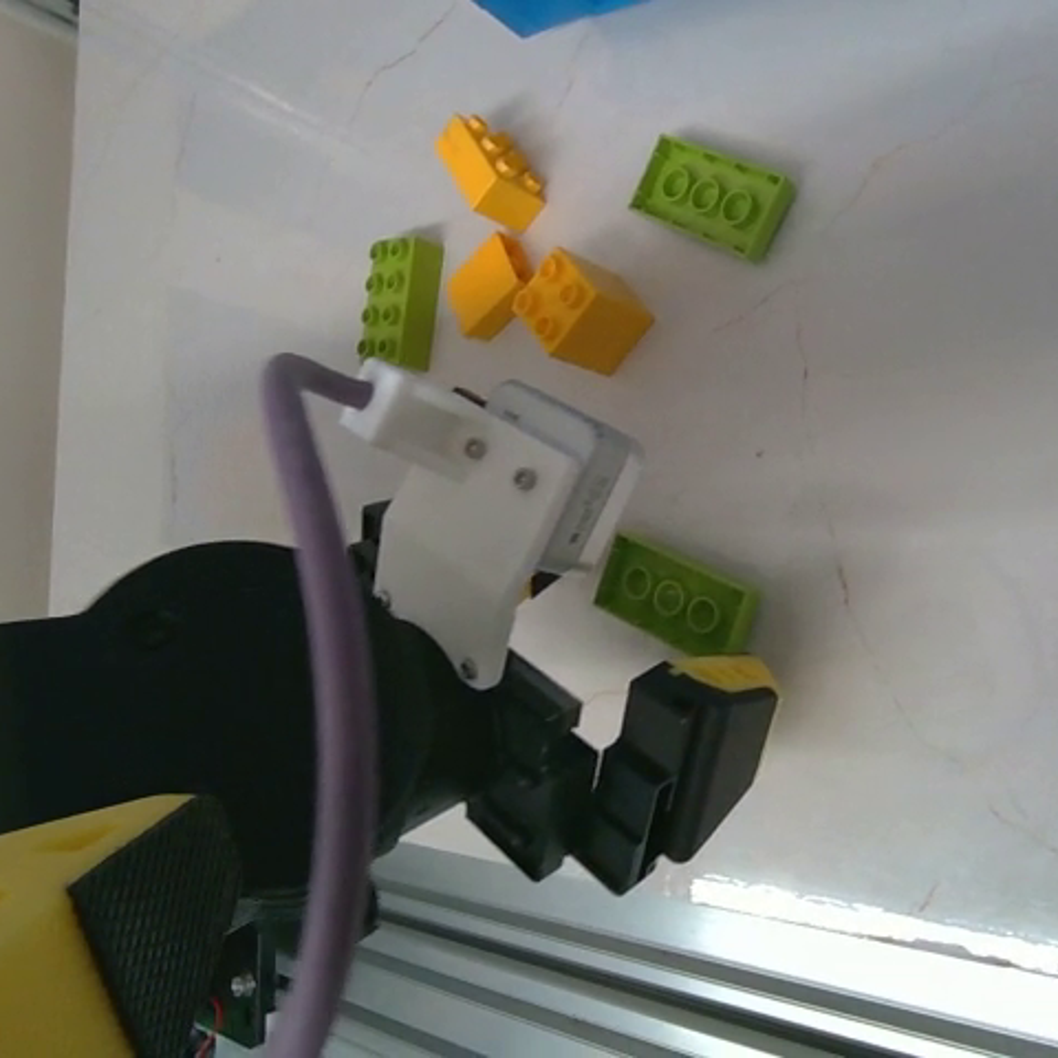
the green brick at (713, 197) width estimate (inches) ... 1.2
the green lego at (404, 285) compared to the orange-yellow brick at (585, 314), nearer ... orange-yellow brick
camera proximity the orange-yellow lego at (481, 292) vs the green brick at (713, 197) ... green brick
